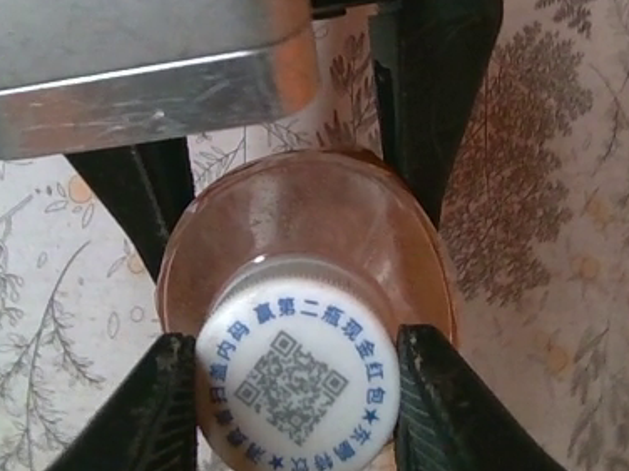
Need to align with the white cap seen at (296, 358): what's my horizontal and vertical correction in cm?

Right: 0.0 cm, up: 0.8 cm

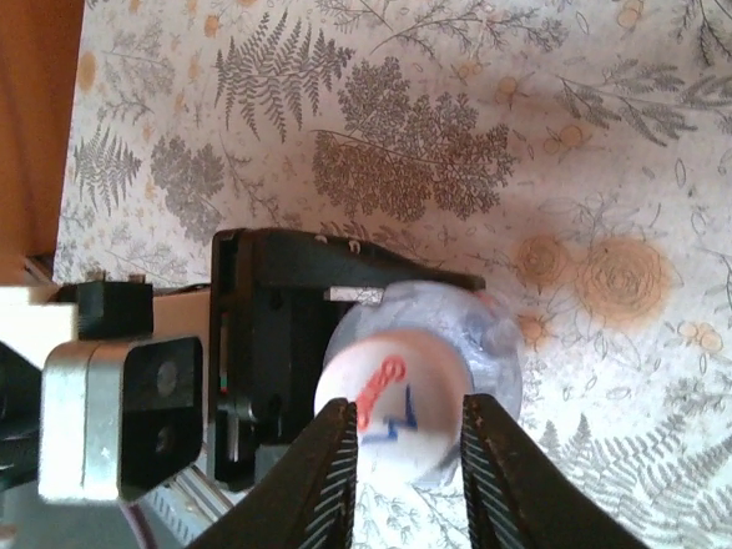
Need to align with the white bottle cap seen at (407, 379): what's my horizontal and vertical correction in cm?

Left: 0.0 cm, up: 0.2 cm

